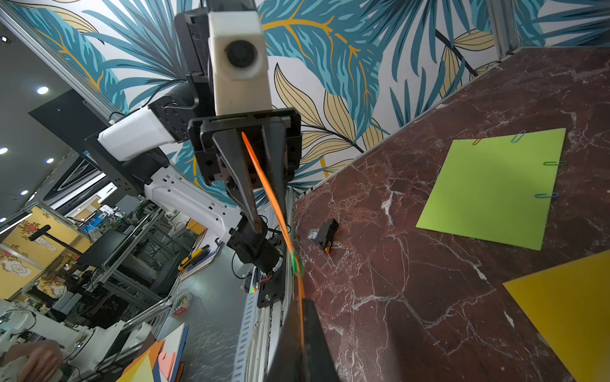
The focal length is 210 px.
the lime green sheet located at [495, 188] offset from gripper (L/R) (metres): right 0.305
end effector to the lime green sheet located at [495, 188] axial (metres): 0.240
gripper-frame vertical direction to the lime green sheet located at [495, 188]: down
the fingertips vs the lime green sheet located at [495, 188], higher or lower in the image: lower
